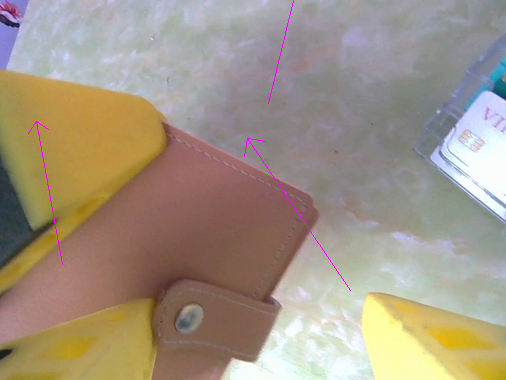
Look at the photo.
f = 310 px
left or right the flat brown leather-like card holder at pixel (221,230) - Left.
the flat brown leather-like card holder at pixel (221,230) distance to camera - 92 mm.
